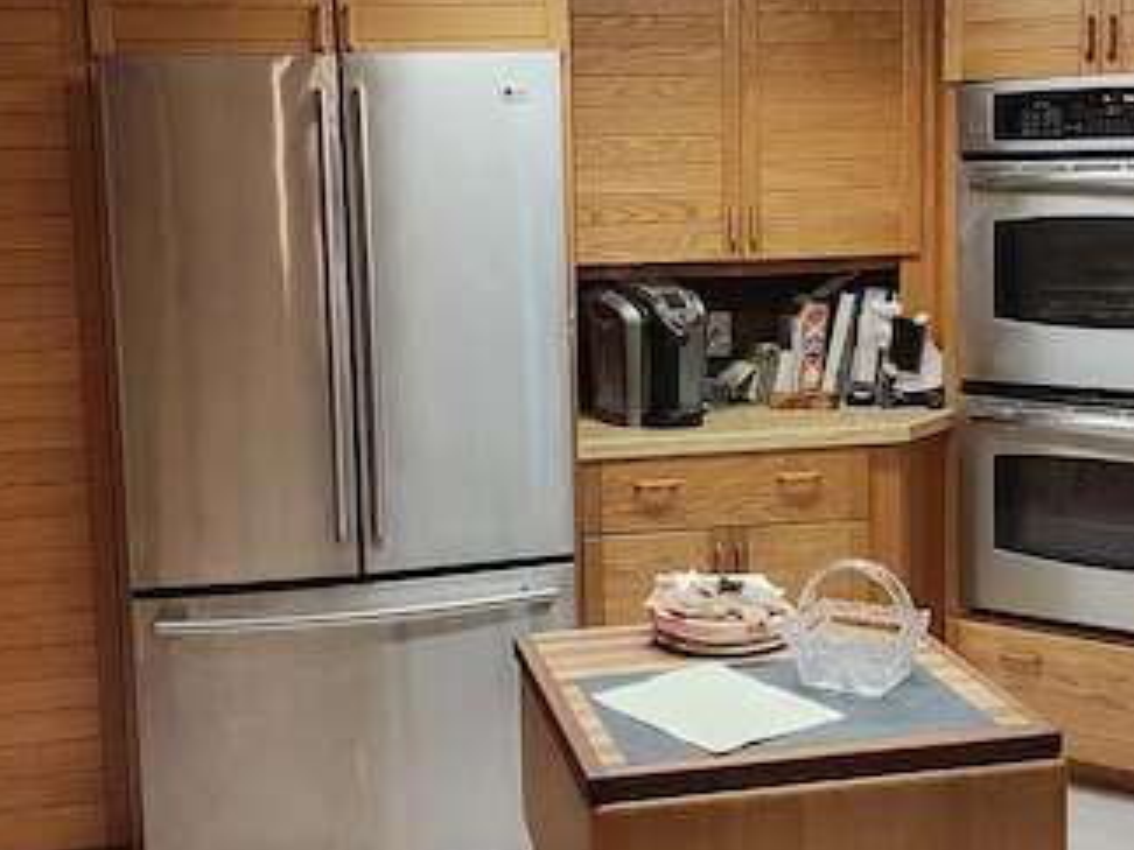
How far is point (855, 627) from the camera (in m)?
2.266
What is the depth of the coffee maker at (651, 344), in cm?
406.6
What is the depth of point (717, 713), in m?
2.180
